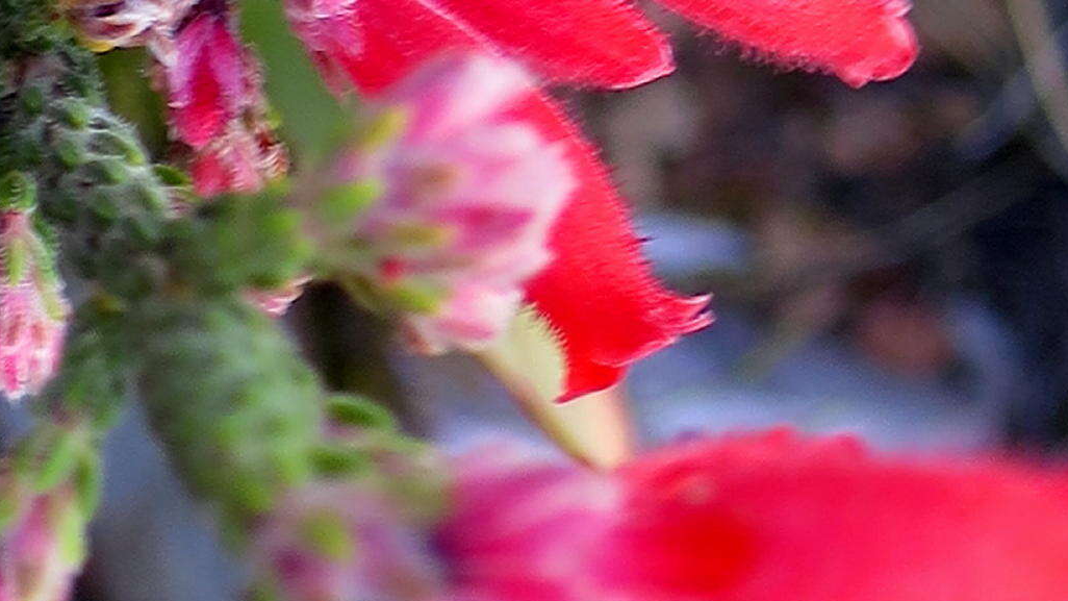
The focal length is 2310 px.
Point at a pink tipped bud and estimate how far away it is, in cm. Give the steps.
Position in the image: (442, 202)
Endpoints: (413, 340), (474, 54)
Apparent size = √((474 − 413)² + (340 − 54)²) = 292 px
True size ≈ 1.1 cm
Distance from the camera = focal length × true size / apparent size = 2310 × 1.1 / 292 = 8.7 cm
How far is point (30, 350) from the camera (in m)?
0.104
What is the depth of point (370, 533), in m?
0.077
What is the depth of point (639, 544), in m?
0.078
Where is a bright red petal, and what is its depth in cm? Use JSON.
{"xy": [900, 552], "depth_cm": 7.6}
